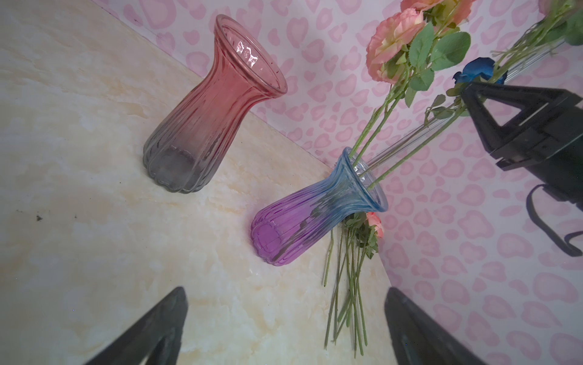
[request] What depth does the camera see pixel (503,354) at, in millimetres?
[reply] 547 millimetres
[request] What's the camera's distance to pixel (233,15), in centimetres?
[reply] 48.1 centimetres
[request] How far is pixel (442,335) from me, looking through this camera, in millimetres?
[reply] 65 millimetres
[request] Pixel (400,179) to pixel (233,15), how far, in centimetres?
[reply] 81.5 centimetres
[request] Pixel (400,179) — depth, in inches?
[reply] 34.3 inches
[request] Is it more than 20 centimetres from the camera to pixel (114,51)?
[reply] yes
